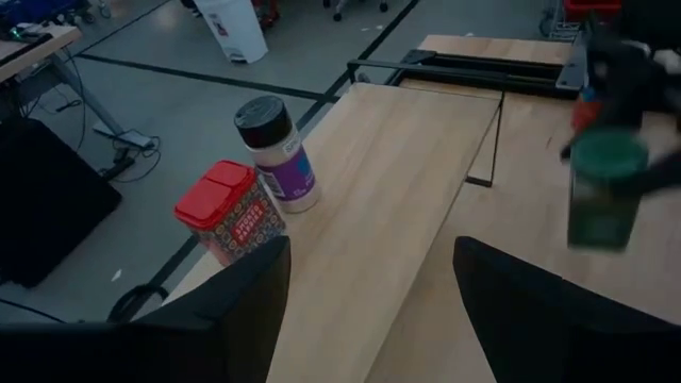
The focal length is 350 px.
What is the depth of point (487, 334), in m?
0.09
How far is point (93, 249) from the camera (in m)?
1.79
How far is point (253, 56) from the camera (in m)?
2.87
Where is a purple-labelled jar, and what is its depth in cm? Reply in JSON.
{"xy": [268, 132], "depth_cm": 27.9}
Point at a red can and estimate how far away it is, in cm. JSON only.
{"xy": [226, 209], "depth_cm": 27.0}
